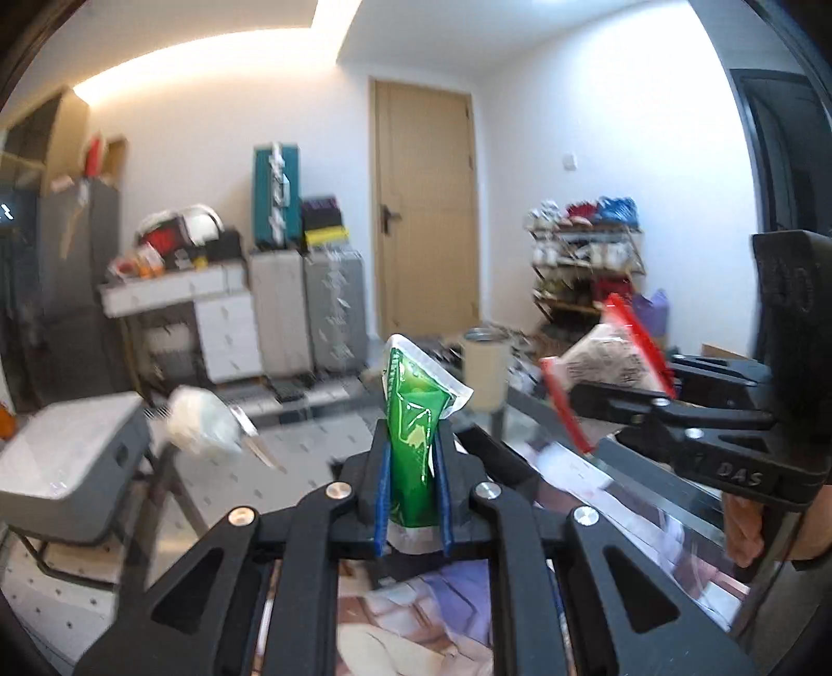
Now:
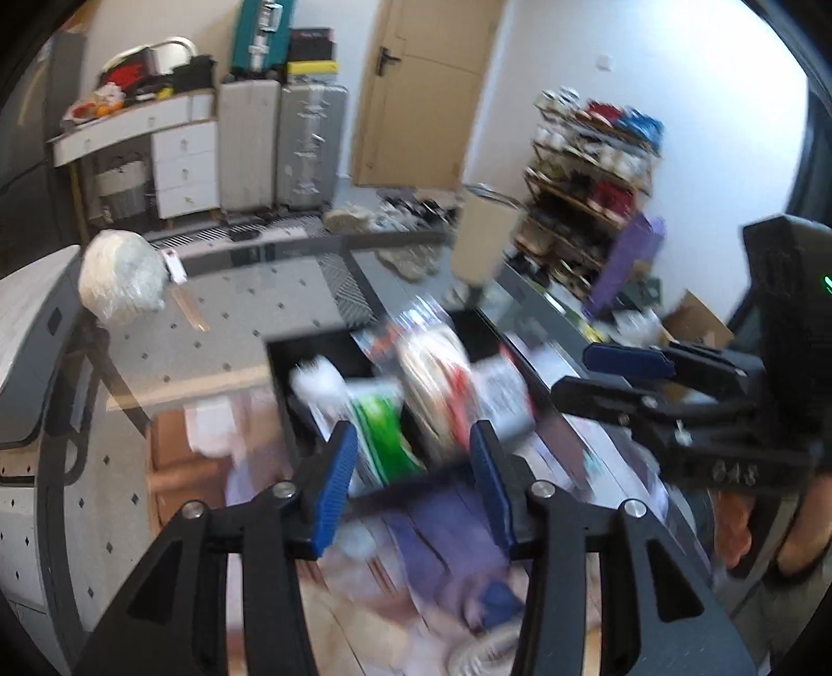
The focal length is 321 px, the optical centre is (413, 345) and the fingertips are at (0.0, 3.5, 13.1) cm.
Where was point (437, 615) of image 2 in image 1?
[468, 644]
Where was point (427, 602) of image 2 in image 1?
[459, 635]
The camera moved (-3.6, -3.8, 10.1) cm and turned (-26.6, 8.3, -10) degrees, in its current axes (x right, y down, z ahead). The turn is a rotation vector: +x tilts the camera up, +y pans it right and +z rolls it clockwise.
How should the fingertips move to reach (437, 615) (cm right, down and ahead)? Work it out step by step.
In image 1: (468, 644)
Lens distortion: too large to triangulate
Depth by eye ≈ 14.9 cm
Right of the camera ≈ 1.5 cm
Down from the camera ≈ 17.2 cm
From the fingertips = (right, down, depth) - fingertips = (1.5, 17.2, 14.9) - (0.0, 3.5, 13.1) = (1.5, 13.7, 1.8) cm
Between the fingers? no
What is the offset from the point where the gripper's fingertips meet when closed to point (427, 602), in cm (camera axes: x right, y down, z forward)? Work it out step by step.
In image 1: (459, 635)
Lens distortion: too large to triangulate
Depth by eye ≈ 15.5 cm
Right of the camera ≈ 0.9 cm
Down from the camera ≈ 16.4 cm
From the fingertips = (right, down, depth) - fingertips = (0.9, 16.4, 15.5) - (0.0, 3.5, 13.1) = (0.9, 12.9, 2.4) cm
Between the fingers? no
